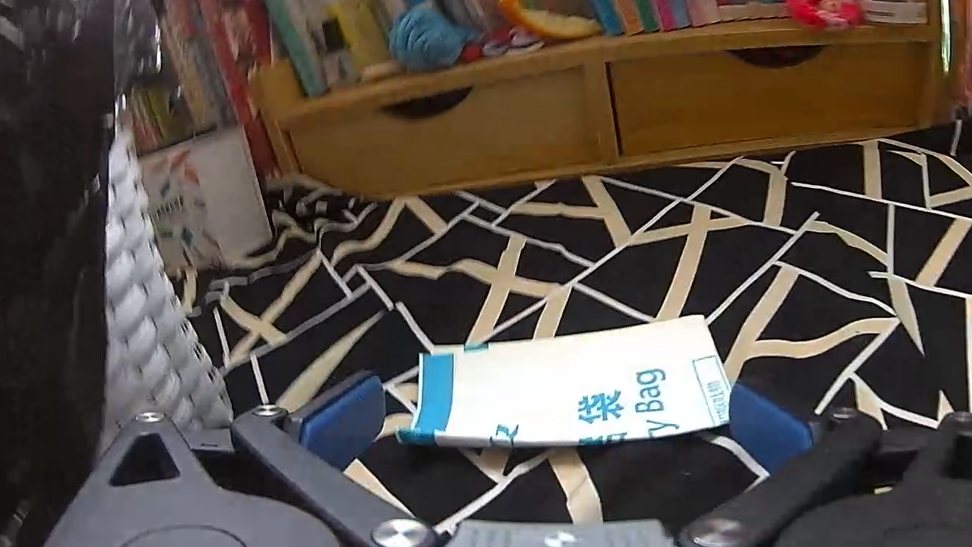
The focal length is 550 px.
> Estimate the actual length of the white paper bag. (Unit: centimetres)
11.3
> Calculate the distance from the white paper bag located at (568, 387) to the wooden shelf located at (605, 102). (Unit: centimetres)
21.0
